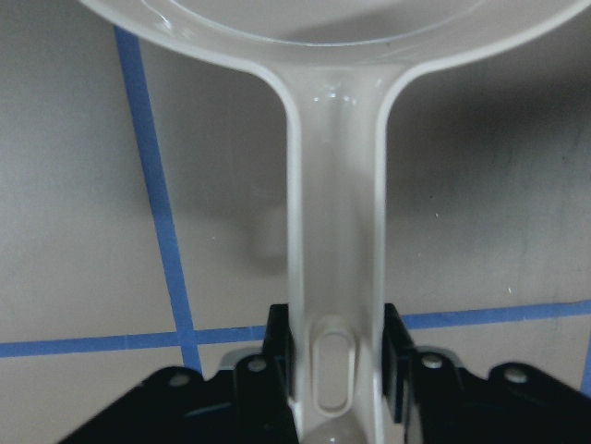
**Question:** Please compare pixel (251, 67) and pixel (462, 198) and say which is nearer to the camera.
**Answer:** pixel (251, 67)

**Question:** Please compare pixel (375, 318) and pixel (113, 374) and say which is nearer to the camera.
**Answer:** pixel (375, 318)

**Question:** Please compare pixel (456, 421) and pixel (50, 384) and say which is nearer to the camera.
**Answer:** pixel (456, 421)

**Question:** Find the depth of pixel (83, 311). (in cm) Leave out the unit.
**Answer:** 23.5

